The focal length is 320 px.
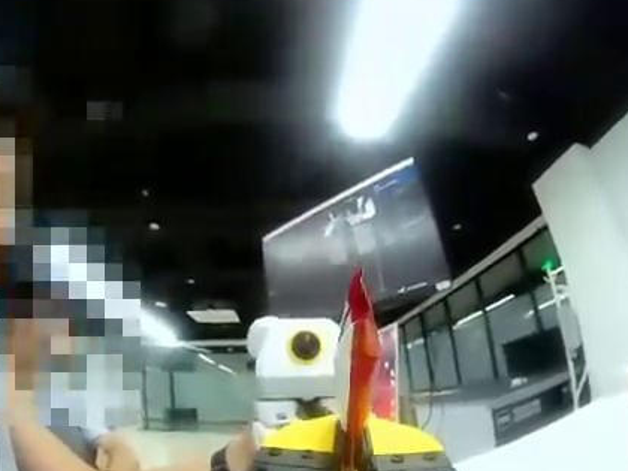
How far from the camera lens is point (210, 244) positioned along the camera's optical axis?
10.672ft

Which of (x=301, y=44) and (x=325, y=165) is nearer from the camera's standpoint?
(x=301, y=44)

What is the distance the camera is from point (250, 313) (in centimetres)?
472.4

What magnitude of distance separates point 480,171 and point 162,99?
2581 millimetres

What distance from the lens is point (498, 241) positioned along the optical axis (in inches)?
133.29

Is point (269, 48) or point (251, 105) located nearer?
point (269, 48)

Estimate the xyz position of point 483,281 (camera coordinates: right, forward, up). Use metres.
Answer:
(2.351, 3.911, -0.613)

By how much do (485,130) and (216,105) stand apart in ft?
6.41

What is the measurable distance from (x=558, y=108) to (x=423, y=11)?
1401mm

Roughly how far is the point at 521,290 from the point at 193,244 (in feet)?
12.70

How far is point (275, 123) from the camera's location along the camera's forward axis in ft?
6.96

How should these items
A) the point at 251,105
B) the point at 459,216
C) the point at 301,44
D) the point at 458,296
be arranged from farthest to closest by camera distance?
the point at 458,296 → the point at 459,216 → the point at 251,105 → the point at 301,44

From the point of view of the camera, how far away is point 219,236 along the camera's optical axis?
3149 millimetres

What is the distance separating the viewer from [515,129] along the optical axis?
79.29 inches

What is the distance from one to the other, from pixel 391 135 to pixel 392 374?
1.92 metres

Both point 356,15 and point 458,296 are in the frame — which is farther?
point 458,296

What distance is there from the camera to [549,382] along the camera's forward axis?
5.669ft

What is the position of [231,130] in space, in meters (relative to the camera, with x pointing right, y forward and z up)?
(-0.607, 2.145, 0.759)

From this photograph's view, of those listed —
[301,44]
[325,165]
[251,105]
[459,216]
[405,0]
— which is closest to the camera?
[405,0]

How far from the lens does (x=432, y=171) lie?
2.49 metres

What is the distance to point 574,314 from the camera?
1.70 m

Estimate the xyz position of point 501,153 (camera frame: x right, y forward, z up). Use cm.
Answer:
(153.9, 225.5, 73.6)

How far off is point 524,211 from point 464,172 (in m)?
1.08
